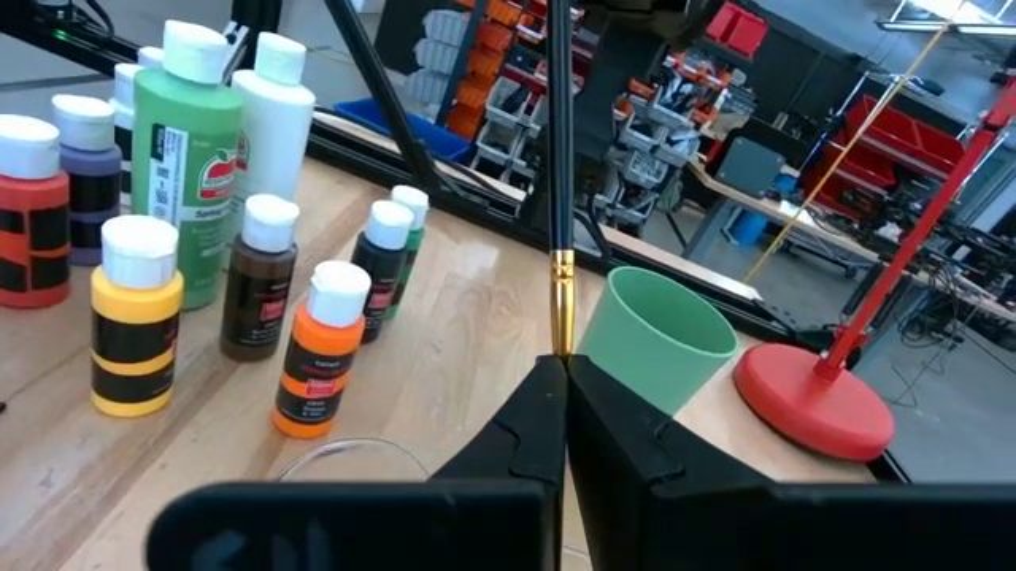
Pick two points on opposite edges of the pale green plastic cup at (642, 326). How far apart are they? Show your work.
Real size ~ 7.5 cm
Opposite edges: (600, 297), (712, 376)
Size in pixels = sqrt((712 - 600)**2 + (376 - 297)**2) = 137 px
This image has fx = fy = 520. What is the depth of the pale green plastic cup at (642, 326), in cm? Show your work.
Distance from the camera = focal length * real size / size in pixels = 520 * 7.5 / 137 = 28.5 cm
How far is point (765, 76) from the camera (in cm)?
396.9
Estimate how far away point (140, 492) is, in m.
0.225
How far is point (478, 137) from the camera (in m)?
2.218
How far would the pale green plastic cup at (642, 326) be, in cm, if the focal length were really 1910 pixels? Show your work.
Distance from the camera = focal length * real size / size in pixels = 1910 * 7.5 / 137 = 104.6 cm
